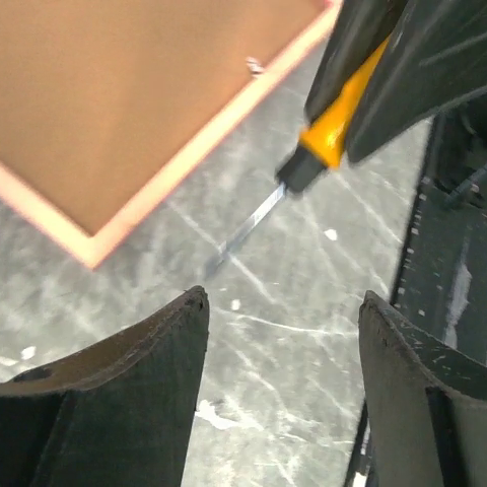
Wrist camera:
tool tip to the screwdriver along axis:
3.5 cm
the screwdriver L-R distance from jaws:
Right: 1.1 cm
